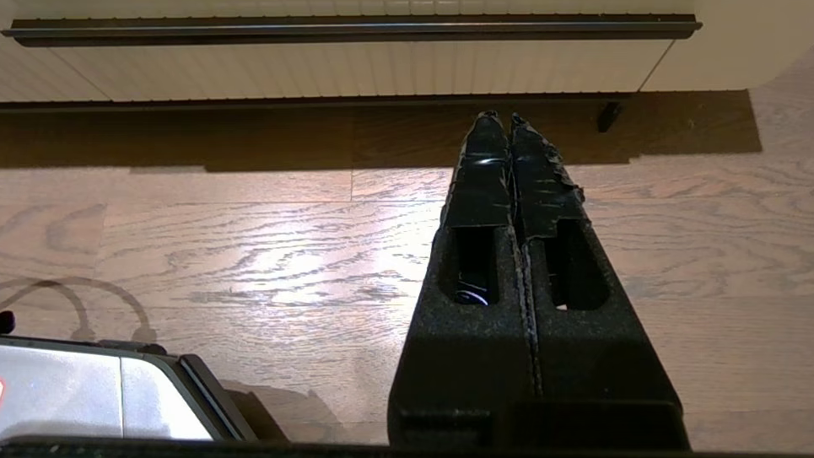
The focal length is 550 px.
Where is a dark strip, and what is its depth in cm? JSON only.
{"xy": [350, 29], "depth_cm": 46.7}
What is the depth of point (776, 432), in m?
0.614
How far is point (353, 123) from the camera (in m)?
0.738
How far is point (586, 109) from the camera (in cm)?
75.6
